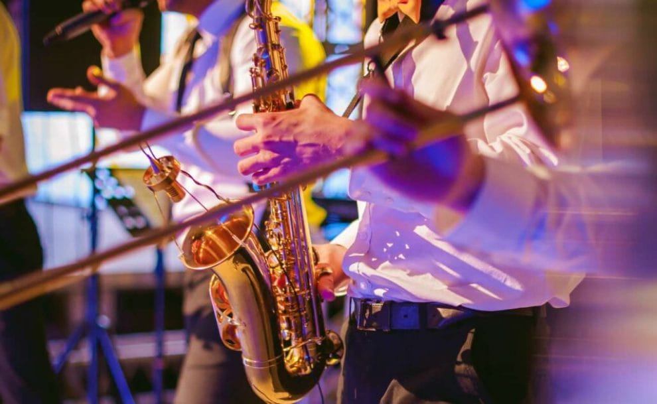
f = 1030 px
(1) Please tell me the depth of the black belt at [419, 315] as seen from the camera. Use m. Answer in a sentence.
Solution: I'd estimate 1.77m.
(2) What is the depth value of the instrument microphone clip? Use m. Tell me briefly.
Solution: Around 2.00m.
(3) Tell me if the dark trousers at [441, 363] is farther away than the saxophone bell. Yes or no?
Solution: no
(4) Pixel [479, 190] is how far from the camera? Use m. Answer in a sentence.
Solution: The depth is 1.35m.
